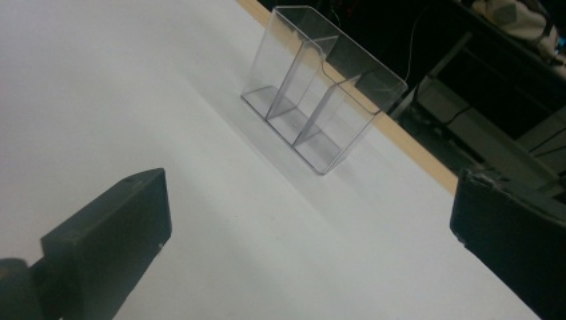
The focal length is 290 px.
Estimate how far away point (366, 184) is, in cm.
31.2
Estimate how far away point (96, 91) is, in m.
0.244
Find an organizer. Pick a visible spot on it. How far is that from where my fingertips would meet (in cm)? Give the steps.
Where the fingertips would meet: pixel (305, 176), depth ≈ 11.2 cm
Organizer: pixel (319, 88), depth ≈ 25.2 cm
Ahead = object depth - fingertip depth = 25.2 - 11.2 = 14.0 cm
Right of the fingertips ≈ 2.3 cm
Down from the fingertips ≈ -6.8 cm
Distance = √(ahead² + right² + down²) = √(14.0² + 2.3² + (-6.8)²) = 15.7 cm
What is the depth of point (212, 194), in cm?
22.8
